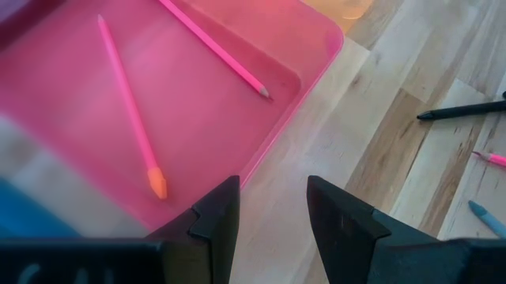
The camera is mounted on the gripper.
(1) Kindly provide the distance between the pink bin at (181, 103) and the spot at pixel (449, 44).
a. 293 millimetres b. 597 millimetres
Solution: a
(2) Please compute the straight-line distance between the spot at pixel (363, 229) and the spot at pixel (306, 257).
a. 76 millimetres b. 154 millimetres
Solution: b
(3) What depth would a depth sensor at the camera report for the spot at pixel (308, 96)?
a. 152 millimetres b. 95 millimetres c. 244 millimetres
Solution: c
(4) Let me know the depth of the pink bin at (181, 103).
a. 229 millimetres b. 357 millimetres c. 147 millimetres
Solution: a
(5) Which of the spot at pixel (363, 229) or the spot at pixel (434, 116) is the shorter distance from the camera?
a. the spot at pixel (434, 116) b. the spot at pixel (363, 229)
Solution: b
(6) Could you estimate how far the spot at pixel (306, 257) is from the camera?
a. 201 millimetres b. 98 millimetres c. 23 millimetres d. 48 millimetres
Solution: a
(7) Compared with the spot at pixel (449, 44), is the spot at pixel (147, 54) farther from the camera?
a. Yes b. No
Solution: b
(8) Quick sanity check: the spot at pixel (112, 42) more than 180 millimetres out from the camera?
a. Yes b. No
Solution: a
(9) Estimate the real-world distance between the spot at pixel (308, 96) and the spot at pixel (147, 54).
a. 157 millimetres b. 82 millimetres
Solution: a
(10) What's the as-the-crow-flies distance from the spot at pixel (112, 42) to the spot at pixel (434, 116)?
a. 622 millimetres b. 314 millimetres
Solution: b
